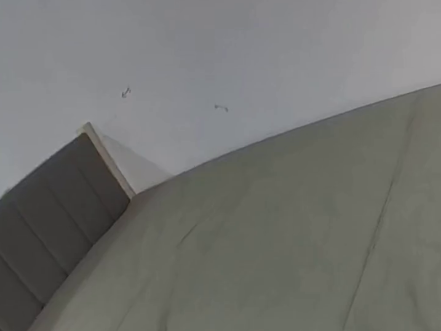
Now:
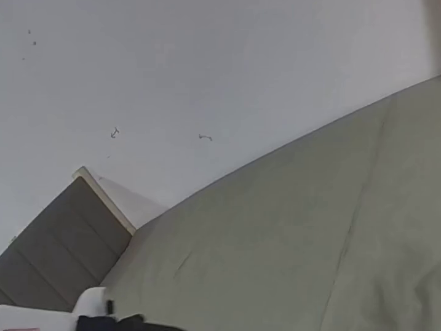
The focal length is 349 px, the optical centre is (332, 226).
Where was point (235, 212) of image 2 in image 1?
[247, 189]
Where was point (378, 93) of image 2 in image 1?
[406, 86]
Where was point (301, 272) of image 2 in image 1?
[323, 261]
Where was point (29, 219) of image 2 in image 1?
[25, 172]
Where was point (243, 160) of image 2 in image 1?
[257, 136]
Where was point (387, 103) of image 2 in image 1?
[416, 97]
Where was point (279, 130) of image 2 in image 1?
[299, 110]
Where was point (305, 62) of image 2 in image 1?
[336, 43]
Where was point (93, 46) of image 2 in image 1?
out of view
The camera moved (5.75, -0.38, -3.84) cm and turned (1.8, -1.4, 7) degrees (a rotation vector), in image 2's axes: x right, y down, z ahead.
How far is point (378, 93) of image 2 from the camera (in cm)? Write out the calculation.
Same point in image 1: (406, 86)
Lens distortion: too large to triangulate
Estimated depth ~ 110.3 cm
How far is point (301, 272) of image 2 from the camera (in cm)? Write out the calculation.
Same point in image 1: (323, 261)
Lens distortion: small
Without the rotation = (323, 261) rotated by (-1.8, 1.4, -7) degrees = (337, 272)
Parallax in x = 337 - 301 = 36 px
Pixels from centre = 337 - 332 = 5 px
Depth = (focal length * move right - pixels from centre * move ahead) / parallax = (349 * 5.75 - 5 * (-3.84)) / 36 = (2006.75 - (-19.2)) / 36 = 2025.95 / 36 = 56.3 cm
